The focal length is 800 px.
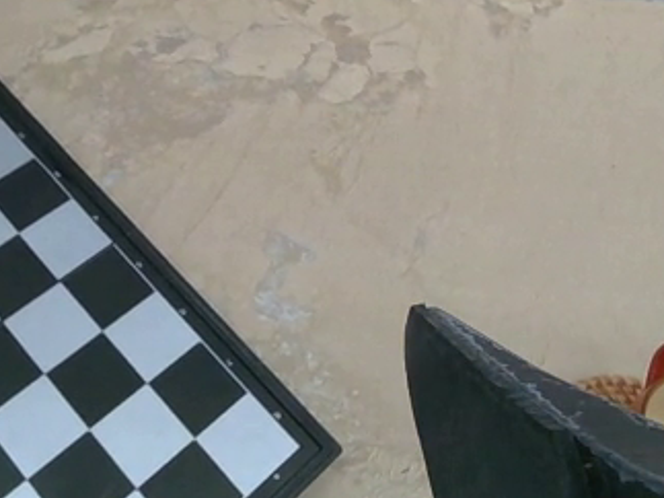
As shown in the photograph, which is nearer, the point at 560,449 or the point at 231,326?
the point at 560,449

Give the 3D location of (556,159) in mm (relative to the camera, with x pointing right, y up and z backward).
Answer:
(144, 59, -545)

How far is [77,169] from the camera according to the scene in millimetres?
436

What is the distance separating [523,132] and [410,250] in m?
0.129

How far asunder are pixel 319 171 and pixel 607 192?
187 millimetres

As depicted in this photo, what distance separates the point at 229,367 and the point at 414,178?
0.597 feet

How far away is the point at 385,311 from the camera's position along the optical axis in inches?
18.20

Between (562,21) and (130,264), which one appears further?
(562,21)

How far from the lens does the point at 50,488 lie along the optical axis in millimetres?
355

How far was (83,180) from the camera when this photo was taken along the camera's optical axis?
17.07 inches

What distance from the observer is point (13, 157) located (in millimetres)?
431

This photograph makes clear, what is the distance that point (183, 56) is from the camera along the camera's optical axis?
52.0 cm

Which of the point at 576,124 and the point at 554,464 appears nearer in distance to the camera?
the point at 554,464

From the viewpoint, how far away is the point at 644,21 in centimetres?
63.2

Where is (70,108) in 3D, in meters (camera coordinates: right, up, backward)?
(-0.163, 0.088, -0.480)

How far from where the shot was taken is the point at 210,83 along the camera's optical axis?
1.685 ft

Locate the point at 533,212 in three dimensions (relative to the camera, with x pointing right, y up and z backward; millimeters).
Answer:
(123, 23, -519)

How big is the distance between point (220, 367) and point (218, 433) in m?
0.033

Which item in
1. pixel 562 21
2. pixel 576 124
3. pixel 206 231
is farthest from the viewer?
pixel 562 21

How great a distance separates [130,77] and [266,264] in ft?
0.515

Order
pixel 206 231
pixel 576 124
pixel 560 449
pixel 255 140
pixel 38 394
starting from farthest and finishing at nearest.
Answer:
pixel 576 124 > pixel 255 140 > pixel 206 231 > pixel 38 394 > pixel 560 449

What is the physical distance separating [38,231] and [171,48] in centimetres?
17.4

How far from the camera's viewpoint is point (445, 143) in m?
0.532
